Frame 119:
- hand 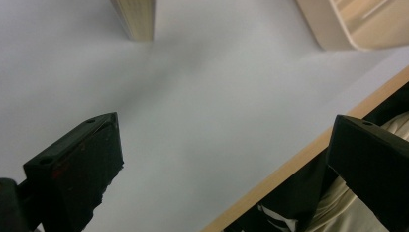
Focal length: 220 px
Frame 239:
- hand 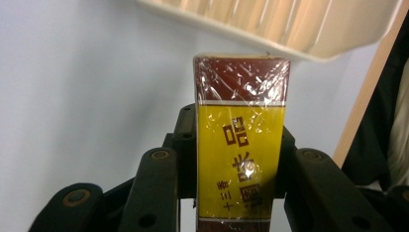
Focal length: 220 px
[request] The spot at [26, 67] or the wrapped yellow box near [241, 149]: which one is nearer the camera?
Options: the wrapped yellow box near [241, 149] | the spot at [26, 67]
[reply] the wrapped yellow box near [241, 149]
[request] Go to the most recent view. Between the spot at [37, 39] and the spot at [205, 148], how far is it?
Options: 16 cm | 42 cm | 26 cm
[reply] 26 cm
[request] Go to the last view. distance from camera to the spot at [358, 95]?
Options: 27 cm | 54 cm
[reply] 27 cm
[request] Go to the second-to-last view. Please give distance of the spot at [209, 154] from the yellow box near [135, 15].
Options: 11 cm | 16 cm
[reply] 16 cm
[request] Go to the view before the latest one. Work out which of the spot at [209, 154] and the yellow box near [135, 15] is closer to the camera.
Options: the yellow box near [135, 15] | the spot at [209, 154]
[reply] the yellow box near [135, 15]
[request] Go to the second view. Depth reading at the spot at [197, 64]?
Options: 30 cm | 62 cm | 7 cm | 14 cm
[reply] 7 cm
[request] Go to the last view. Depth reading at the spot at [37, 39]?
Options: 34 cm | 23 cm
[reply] 23 cm
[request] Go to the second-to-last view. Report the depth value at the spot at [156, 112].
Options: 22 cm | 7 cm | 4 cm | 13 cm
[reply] 22 cm
